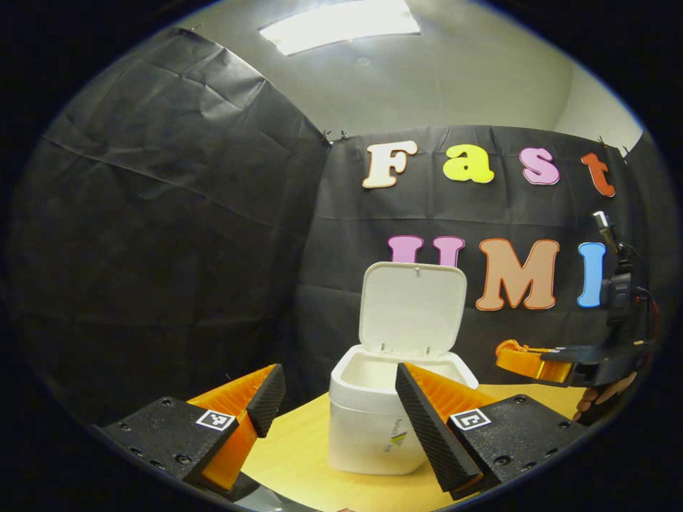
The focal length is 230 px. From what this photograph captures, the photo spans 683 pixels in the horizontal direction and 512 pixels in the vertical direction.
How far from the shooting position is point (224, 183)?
54.6 centimetres

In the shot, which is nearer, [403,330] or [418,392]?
[418,392]

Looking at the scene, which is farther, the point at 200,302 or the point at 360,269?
the point at 360,269

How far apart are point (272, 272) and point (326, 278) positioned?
277 millimetres

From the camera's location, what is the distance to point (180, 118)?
336 millimetres

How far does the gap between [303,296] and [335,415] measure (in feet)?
2.642

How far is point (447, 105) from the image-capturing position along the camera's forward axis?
4.652ft

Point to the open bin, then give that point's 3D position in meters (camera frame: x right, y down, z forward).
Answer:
[385, 420], at (0.061, 0.255, 0.225)

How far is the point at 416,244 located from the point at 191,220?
79.2 cm

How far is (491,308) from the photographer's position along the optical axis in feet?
2.262

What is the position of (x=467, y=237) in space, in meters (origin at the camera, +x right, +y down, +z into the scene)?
(0.487, -0.081, 0.776)

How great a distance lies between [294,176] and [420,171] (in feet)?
1.838

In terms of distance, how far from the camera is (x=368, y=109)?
1.768 metres

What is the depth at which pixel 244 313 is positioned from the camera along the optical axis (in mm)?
677

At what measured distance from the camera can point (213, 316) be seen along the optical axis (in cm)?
55.1

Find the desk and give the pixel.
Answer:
[314,455]

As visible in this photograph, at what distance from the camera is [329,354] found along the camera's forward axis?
0.932 metres

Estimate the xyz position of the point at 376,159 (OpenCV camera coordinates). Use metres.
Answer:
(0.177, -0.552, 1.032)

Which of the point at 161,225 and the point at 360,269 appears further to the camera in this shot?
the point at 360,269
